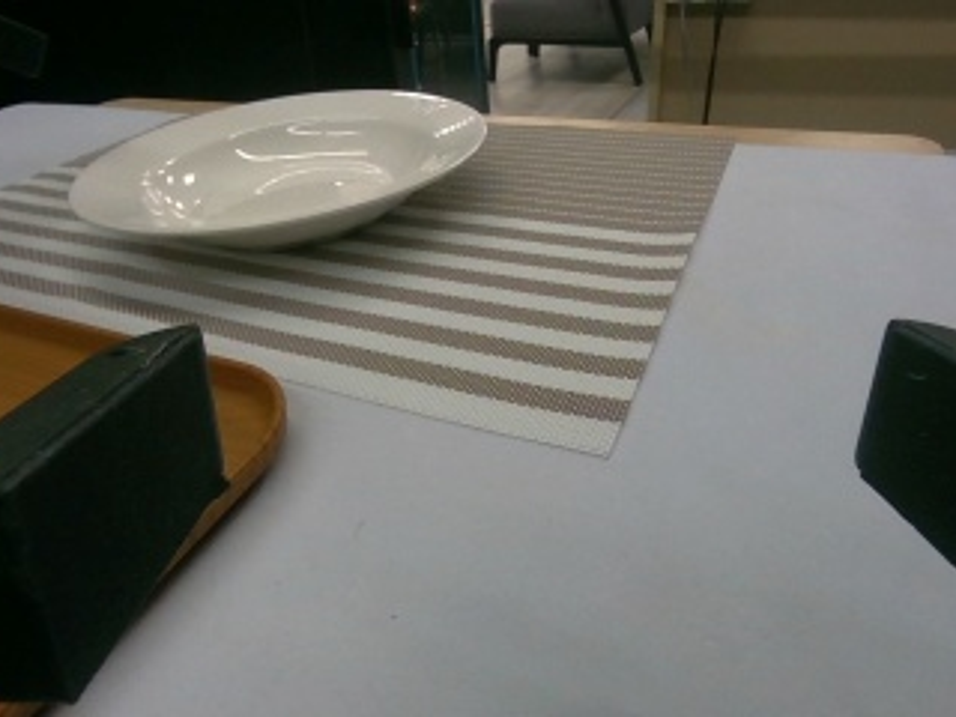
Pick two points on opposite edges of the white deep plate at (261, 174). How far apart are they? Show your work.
Real size ≈ 19.8 cm
Edges: (75, 209), (483, 135)
Size in pixels = sqrt((483 - 75)^2 + (209 - 135)^2) = 415 px
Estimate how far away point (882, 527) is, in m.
0.163
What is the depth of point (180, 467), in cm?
8.1
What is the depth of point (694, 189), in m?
0.349
